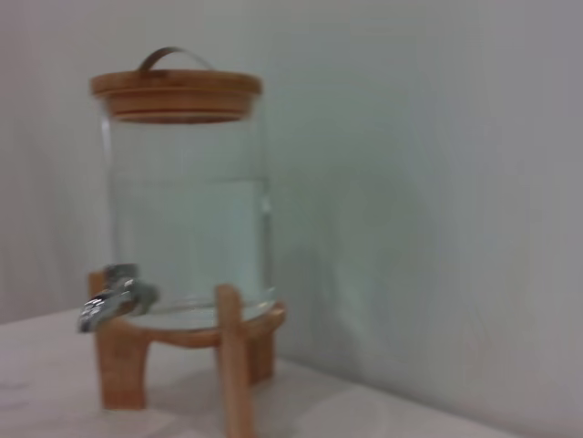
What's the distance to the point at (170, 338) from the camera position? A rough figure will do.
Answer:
It's about 0.48 metres away.
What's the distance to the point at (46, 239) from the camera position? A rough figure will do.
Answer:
It's about 1.14 metres away.
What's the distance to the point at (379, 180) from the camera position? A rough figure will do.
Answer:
It's about 0.56 metres away.
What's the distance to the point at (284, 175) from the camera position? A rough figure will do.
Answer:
It's about 0.65 metres away.
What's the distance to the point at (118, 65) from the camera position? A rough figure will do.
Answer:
It's about 0.87 metres away.
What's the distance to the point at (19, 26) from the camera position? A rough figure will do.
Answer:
It's about 1.09 metres away.
